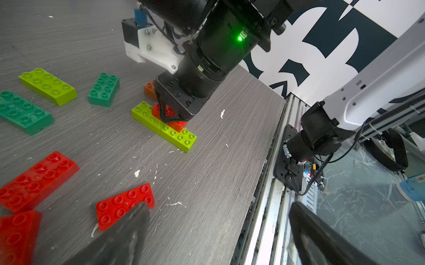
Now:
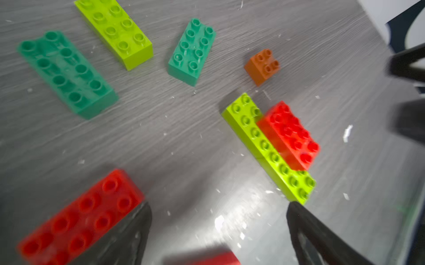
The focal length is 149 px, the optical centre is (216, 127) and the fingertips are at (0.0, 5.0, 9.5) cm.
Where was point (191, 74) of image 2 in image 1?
[104, 98]
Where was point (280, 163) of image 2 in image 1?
[170, 130]
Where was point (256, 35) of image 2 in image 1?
[150, 75]
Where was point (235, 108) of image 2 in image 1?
[136, 109]
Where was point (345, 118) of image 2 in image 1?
[219, 106]
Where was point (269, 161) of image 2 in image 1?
[163, 131]
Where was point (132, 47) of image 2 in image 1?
[61, 91]
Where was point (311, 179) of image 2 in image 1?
[193, 134]
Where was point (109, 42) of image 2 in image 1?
[45, 91]
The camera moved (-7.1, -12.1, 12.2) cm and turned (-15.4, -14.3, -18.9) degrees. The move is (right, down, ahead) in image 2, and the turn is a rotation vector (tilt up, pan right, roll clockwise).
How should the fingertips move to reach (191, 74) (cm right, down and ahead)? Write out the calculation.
Same point in image 1: (104, 98)
Lens distortion: small
Corrected for the turn = (104, 98) rotated by (15.4, 14.3, 18.9) degrees = (165, 31)
Parallax in y = 31 - 74 = -43 px
Pixels from centre = 31 - 127 = -96 px
Depth = (focal length * move down - pixels from centre * move ahead) / parallax = (149 * (-12.1) - (-96) * 12.2) / (-43) = (-1802.9 - (-1171.2)) / (-43) = -631.7 / (-43) = 14.7 cm
Right of the camera: about -2.4 cm
Down from the camera: about -4.9 cm
Offset = (right, down, depth) - fingertips = (-2.4, -4.9, 14.7) - (0.0, 5.0, 9.5) = (-2.4, -9.9, 5.2) cm
Between the fingers? no
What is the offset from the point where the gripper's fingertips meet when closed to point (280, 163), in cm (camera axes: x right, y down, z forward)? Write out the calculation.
Same point in image 1: (170, 130)
Lens distortion: small
Corrected for the turn = (170, 130) rotated by (15.4, 14.3, 18.9) degrees = (215, 81)
Parallax in y = 81 - 163 = -82 px
Pixels from centre = 81 - 127 = -46 px
Depth = (focal length * move down - pixels from centre * move ahead) / parallax = (149 * (-12.1) - (-46) * 12.2) / (-82) = (-1802.9 - (-561.2)) / (-82) = -1241.7 / (-82) = 15.1 cm
Right of the camera: about 6.5 cm
Down from the camera: about 3.4 cm
Offset = (right, down, depth) - fingertips = (6.5, 3.4, 15.1) - (0.0, 5.0, 9.5) = (6.5, -1.6, 5.6) cm
Between the fingers? no
